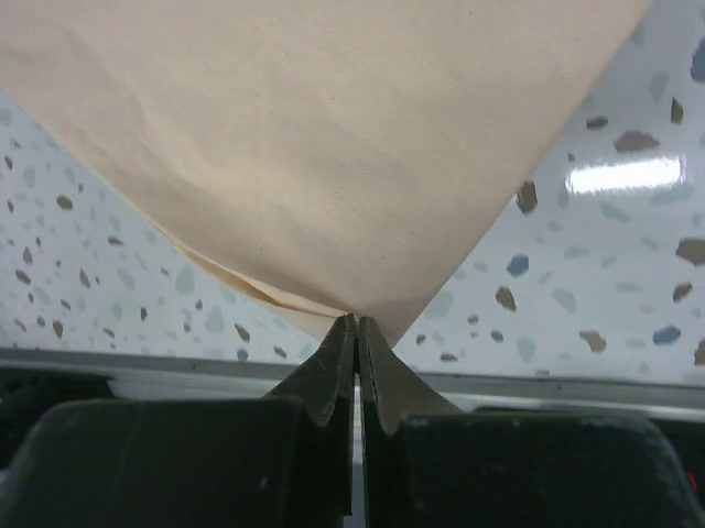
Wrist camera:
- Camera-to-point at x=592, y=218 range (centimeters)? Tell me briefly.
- 25 cm.
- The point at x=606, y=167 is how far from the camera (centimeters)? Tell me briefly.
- Somewhere near 24 cm.
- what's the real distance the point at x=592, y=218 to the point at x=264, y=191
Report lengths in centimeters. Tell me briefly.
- I'd say 19 cm.
